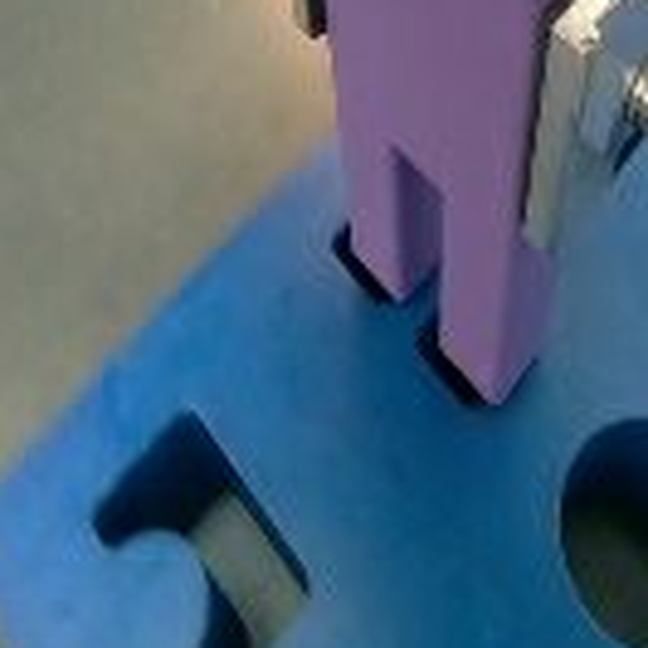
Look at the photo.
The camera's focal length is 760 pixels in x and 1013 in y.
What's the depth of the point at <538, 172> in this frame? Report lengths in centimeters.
12cm
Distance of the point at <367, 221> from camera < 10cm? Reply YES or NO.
NO
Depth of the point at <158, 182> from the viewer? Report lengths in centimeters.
29cm
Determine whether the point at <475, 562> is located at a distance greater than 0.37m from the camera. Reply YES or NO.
NO
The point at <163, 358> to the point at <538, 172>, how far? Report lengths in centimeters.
12cm
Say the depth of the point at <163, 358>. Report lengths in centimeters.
21cm
